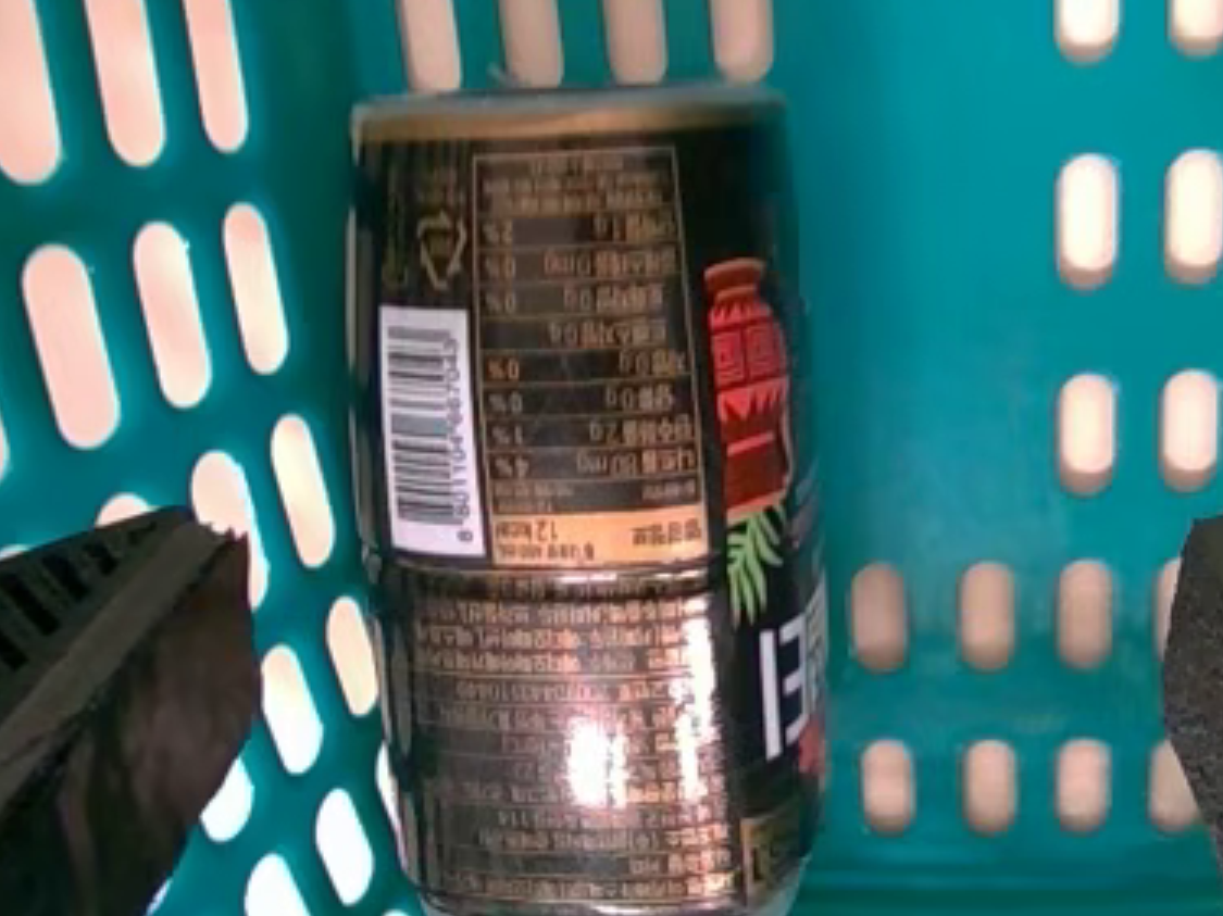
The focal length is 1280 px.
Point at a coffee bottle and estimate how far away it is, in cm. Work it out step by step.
Location: (588, 718)
Opposite edges: (373, 612), (819, 582)
Apparent size = √((819 - 373)² + (612 - 582)²) = 447 px
Actual size ≈ 6.3 cm
Depth = focal length · actual size / apparent size = 1280 · 6.3 / 447 = 18.0 cm
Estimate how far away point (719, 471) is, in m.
0.169
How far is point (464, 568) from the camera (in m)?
0.170
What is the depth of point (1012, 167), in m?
0.212
